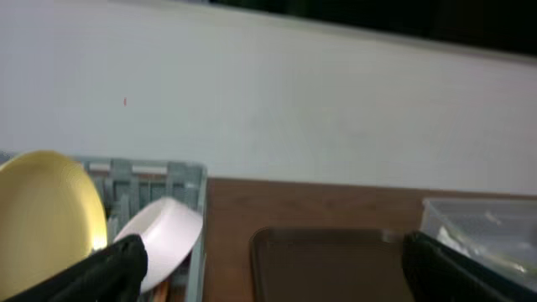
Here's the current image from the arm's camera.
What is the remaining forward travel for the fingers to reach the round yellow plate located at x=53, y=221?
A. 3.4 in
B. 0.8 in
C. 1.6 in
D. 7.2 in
D
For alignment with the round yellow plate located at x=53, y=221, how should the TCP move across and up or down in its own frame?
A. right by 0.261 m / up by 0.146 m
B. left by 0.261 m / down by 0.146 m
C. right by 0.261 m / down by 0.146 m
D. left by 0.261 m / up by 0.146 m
B
